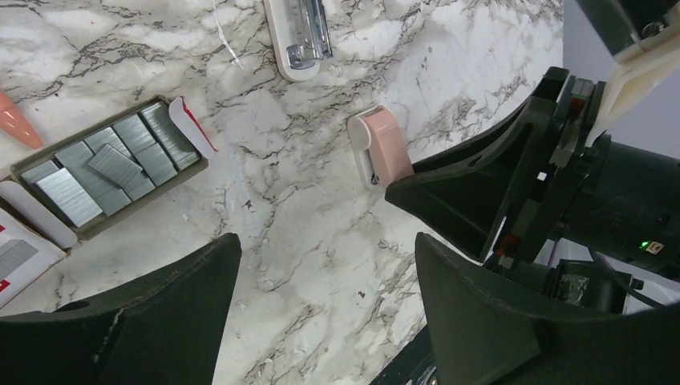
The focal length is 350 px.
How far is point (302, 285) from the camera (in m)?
0.256
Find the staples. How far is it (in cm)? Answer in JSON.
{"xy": [112, 164], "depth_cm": 15.7}
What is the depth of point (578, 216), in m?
0.172
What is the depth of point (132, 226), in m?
0.176
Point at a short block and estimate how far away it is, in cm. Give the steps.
Position in the image: (157, 164)
Opposite edges: (147, 149), (167, 180)
Apparent size = sqrt((167 - 147)^2 + (180 - 149)^2) = 37 px
Real size: about 1.8 cm
Depth = focal length * real size / apparent size = 350 * 1.8 / 37 = 17.0 cm
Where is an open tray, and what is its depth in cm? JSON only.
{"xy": [140, 201], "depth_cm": 17.0}
